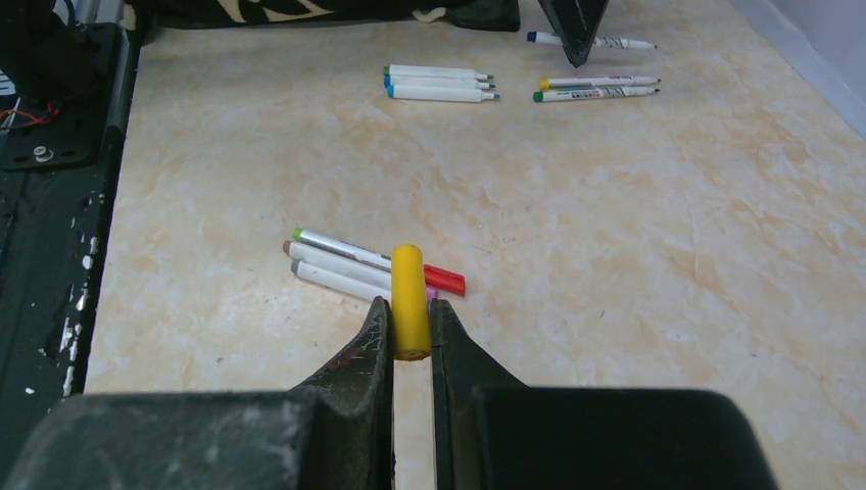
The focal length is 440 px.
Set the gripper width for the yellow cap at <410, 311>: how wide is it? 1.1 centimetres
How far does the red cap at <440, 278> lie from the point of view of this shot? 32.6 centimetres
please estimate depth for the yellow cap at <410, 311> 13.1 centimetres
